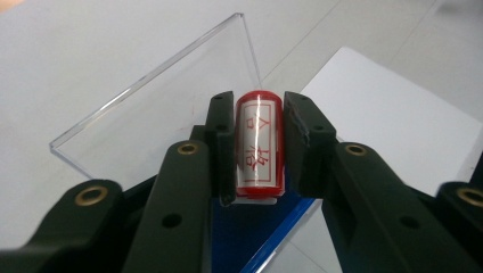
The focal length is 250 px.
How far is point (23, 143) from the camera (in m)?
0.220
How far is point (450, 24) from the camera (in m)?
0.293
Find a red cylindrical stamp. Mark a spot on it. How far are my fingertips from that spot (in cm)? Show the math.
Where the fingertips would meet: at (252, 125), depth: about 10.8 cm
Red cylindrical stamp: at (260, 184), depth: about 9.9 cm
Forward = object depth - fingertip depth = 9.9 - 10.8 = -0.9 cm
Right of the fingertips: about 0.3 cm
Down from the fingertips: about 2.4 cm
Straight-line distance = sqrt(forward^2 + right^2 + down^2) = sqrt((-0.9)^2 + 0.3^2 + 2.4^2) = 2.6 cm
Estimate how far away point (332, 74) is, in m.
0.257
